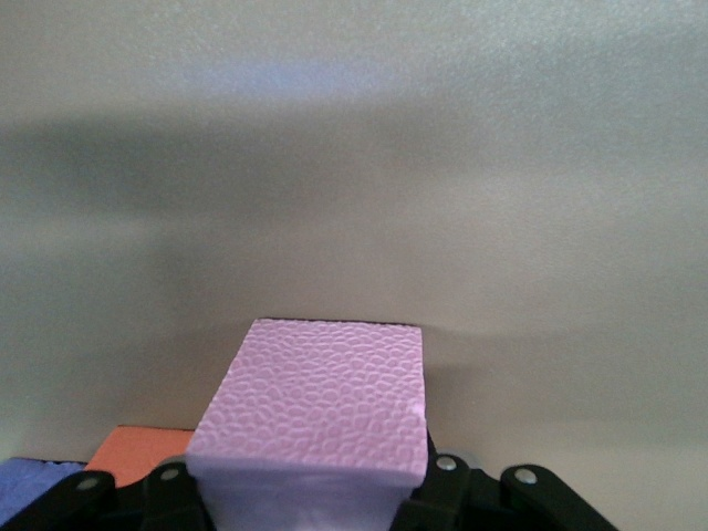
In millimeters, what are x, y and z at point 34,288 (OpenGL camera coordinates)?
(-122, -8, -160)

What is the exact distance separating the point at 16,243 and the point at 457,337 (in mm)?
163

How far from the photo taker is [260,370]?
127mm

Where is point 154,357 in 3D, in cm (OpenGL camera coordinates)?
(-8.0, -3.6, -16.8)

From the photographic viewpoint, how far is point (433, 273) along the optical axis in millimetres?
144

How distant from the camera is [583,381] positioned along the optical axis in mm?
157

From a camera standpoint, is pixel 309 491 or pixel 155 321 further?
pixel 155 321

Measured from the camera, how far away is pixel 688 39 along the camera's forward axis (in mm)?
111

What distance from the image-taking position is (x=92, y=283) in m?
0.157

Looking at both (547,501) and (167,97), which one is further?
(167,97)

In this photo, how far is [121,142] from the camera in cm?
13.5

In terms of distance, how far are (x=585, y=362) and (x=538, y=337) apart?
21mm

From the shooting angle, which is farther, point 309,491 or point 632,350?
point 632,350

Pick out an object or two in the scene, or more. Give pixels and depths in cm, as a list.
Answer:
- pink block (315,415): 11.1 cm
- orange block (133,454): 17.2 cm

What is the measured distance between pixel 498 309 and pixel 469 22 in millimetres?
89

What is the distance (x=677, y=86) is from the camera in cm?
11.6

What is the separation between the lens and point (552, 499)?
0.097 m

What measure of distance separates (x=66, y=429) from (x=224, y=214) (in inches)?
5.25
